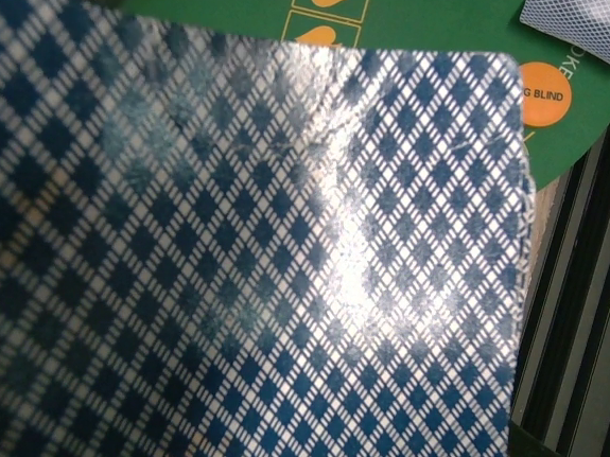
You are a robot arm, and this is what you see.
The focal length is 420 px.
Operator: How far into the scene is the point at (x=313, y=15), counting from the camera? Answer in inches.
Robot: Around 12.5 inches.
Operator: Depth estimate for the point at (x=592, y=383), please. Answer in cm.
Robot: Roughly 28.1 centimeters from the viewpoint.
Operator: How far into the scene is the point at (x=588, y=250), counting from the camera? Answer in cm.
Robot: 29.5 centimeters or so.
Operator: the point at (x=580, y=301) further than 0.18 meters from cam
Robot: Yes.
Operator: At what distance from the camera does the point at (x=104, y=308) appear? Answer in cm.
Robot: It's 4.2 centimeters away.
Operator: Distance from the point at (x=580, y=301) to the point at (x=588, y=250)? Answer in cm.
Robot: I get 3.7 centimeters.
